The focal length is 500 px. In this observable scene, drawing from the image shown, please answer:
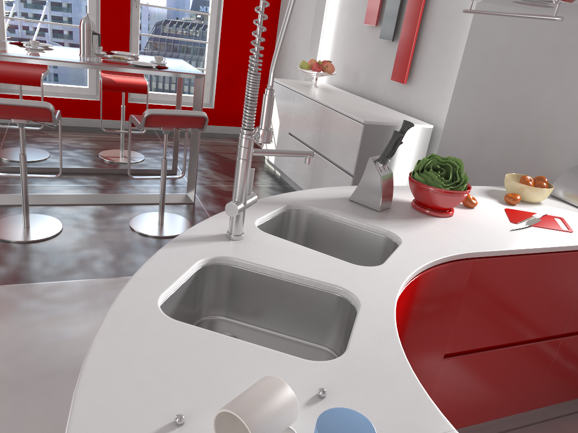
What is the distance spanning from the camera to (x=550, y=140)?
8.79ft

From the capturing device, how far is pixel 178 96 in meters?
4.26

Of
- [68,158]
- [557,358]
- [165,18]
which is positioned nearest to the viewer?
[557,358]

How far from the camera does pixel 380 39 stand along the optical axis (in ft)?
14.6

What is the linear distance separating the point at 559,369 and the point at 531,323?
0.39 m

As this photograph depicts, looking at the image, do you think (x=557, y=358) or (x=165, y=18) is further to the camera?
(x=165, y=18)

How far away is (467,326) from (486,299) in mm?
113

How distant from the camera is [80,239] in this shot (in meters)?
3.12

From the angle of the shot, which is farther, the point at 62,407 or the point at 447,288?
the point at 62,407

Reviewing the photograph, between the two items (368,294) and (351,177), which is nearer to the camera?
(368,294)

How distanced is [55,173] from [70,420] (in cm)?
380

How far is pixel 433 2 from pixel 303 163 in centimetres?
161

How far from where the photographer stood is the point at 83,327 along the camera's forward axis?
2.34m

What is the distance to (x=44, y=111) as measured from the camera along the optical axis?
2.74 metres

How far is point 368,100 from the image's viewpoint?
14.6ft

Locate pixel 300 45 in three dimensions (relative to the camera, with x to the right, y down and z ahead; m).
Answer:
(0.12, -1.86, 5.44)

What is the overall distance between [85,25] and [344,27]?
8.38 ft

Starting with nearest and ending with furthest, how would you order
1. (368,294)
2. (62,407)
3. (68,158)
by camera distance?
(368,294) < (62,407) < (68,158)

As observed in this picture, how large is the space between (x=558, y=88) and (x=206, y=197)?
2.62 metres

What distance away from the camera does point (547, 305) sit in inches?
72.7

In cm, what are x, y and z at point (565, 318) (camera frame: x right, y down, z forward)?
(106, 39, 193)

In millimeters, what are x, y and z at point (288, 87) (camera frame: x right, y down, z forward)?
(-3, -1191, 4602)

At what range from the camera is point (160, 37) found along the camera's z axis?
18.5ft
